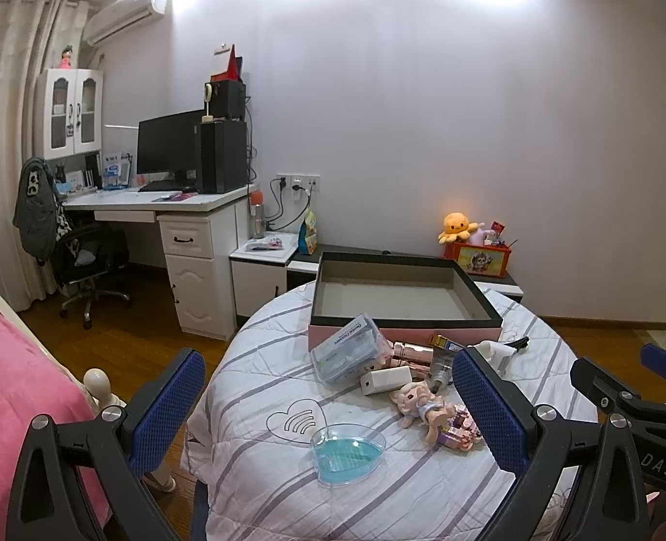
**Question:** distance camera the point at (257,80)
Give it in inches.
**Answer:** 55.4

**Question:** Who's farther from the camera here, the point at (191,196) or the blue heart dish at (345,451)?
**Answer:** point at (191,196)

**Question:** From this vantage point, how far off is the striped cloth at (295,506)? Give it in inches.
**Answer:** 7.9

